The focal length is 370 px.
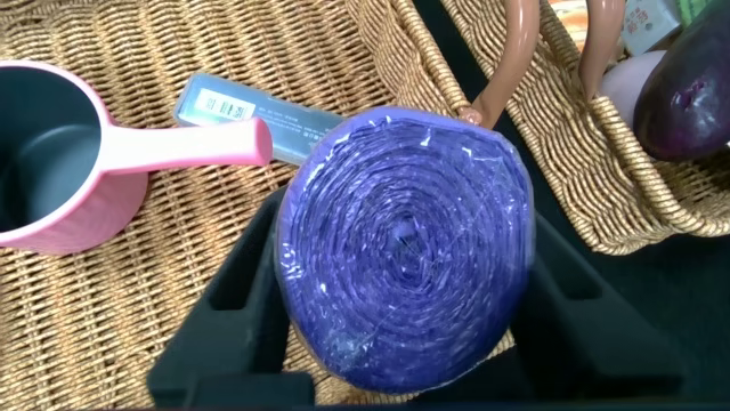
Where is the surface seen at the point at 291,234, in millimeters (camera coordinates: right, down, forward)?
(-14, 6, 78)

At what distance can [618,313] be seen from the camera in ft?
0.237

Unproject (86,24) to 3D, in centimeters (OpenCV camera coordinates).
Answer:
(-18.0, -11.9, 24.2)

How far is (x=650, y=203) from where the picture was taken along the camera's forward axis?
0.178 meters

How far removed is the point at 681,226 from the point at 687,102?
5.6 centimetres

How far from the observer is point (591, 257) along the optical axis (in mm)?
225

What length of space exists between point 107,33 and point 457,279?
0.914 feet

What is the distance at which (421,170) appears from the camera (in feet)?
0.262

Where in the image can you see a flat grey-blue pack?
[262, 114]

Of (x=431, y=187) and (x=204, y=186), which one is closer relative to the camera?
(x=431, y=187)

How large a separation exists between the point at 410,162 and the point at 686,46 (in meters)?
0.167

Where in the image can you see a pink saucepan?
(70, 172)

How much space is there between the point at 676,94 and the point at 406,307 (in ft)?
0.534

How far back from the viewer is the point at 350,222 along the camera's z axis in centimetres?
7.9

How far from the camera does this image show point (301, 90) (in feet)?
0.795

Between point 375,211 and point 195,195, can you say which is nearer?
point 375,211

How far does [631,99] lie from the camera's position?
194 mm

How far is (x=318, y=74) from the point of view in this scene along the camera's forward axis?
24.7 cm

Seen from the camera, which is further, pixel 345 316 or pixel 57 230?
pixel 57 230
